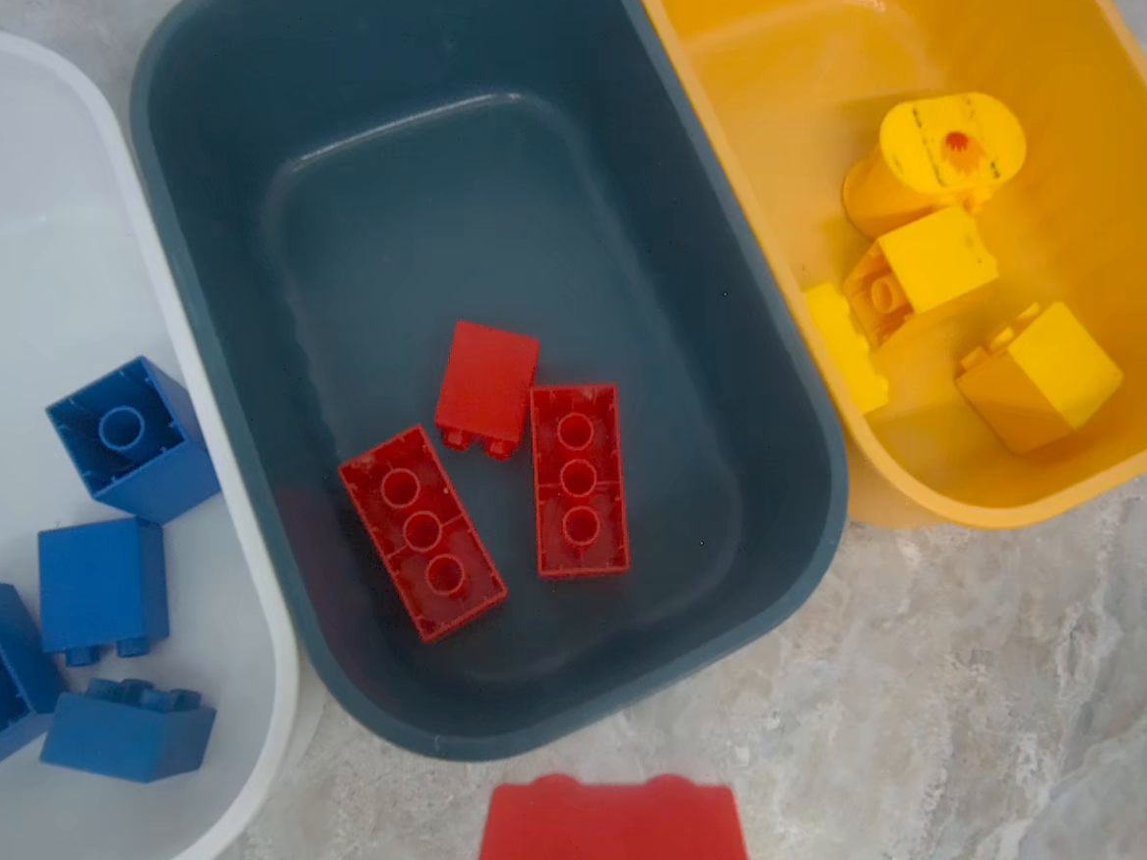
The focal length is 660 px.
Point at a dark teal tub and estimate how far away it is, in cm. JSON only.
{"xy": [420, 146], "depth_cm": 27.3}
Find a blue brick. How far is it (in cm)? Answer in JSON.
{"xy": [132, 732], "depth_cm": 19.8}
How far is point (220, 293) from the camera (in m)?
0.204
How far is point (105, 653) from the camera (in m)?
0.230
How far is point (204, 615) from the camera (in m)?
0.235
